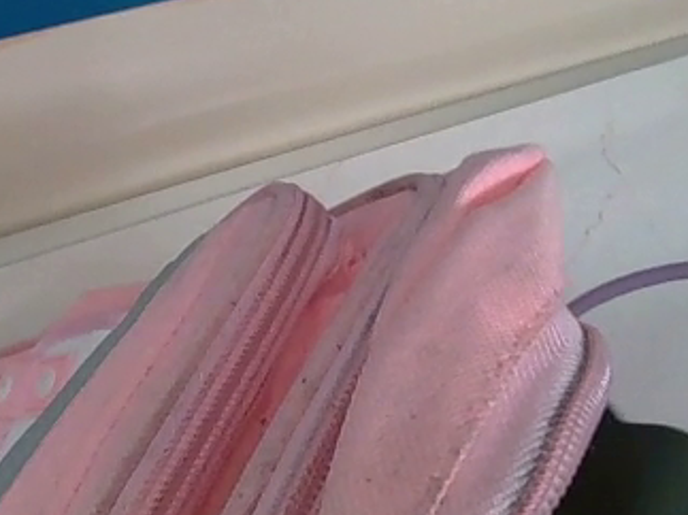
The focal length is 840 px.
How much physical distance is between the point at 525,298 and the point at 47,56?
1.400 feet

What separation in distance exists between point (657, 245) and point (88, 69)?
0.379m

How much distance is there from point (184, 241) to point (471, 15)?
249 mm

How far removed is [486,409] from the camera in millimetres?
84

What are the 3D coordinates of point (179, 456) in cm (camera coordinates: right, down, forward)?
(-2.4, 2.9, 11.9)

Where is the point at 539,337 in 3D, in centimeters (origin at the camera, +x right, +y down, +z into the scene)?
(2.2, 0.9, 9.3)

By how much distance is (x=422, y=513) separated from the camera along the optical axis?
0.078 metres

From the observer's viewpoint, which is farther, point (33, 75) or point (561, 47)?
point (561, 47)

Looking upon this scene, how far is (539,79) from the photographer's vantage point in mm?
665

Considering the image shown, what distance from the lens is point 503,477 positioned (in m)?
0.083

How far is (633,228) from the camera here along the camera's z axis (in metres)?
0.579

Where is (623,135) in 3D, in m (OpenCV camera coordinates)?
(0.205, -0.089, 0.632)

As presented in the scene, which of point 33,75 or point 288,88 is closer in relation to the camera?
point 33,75

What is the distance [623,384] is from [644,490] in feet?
1.180

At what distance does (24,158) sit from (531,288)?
46.8 cm

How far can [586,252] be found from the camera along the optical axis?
56.3 cm

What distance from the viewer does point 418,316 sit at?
9.4cm

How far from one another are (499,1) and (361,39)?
0.106 metres

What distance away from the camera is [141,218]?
550mm

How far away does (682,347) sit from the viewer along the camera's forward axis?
0.523 metres
